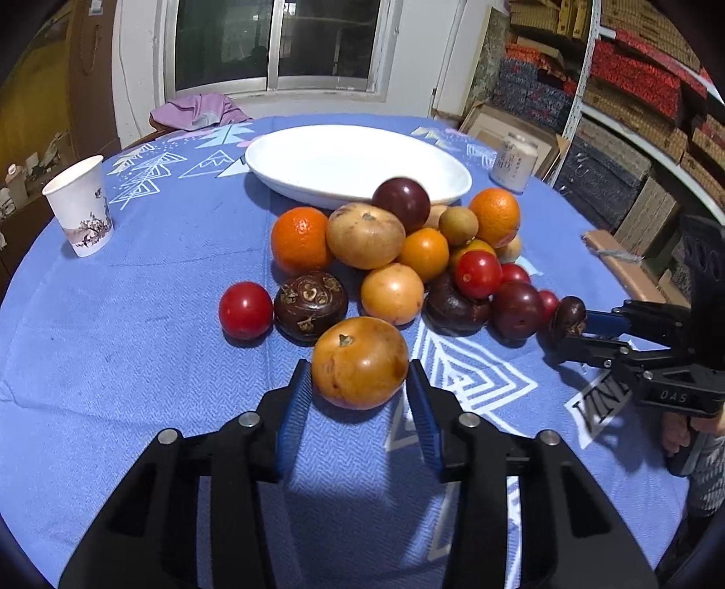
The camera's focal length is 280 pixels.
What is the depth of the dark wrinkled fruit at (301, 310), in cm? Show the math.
Physical size ~ 4.4 cm
Edges: (278, 328), (339, 281)
Size in pixels = sqrt((339 - 278)**2 + (328 - 281)**2) = 77 px
Distance from the camera = focal length * physical size / size in pixels = 280 * 4.4 / 77 = 16.0 cm
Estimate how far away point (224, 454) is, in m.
0.060
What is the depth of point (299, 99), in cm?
109.7
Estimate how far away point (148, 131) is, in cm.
86.7
